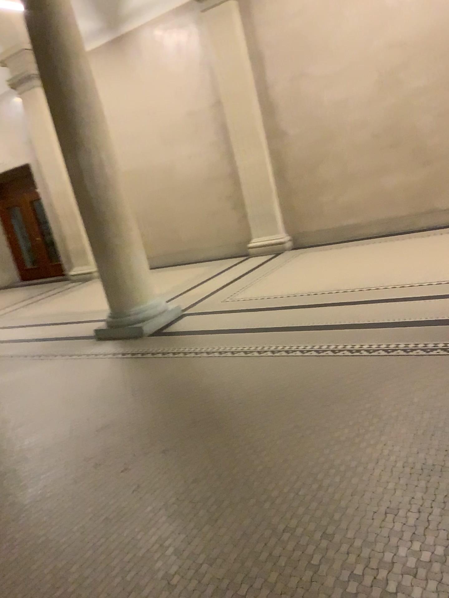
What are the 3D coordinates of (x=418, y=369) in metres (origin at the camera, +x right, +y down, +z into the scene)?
(1.19, 0.47, 3.03)

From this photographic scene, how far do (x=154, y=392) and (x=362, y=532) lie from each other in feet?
6.75

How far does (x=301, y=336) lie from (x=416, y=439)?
180 centimetres

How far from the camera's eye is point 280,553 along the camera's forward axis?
1851 millimetres

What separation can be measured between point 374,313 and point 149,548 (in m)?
2.81

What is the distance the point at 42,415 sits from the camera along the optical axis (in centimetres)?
371

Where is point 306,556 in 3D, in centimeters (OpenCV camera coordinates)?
(30, 96, 181)

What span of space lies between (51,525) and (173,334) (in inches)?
106

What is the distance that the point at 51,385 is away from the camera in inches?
170

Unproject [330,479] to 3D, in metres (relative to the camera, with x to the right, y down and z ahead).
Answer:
(0.47, 0.83, 2.21)

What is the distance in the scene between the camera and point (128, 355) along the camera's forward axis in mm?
4645

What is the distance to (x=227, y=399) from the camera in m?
3.25

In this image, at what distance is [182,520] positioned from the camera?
216cm

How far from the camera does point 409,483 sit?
2.06 meters

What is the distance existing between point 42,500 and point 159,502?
2.26 feet

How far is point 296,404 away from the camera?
298cm

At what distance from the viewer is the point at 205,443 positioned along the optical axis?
2.76 metres

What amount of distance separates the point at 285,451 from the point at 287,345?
4.98 ft
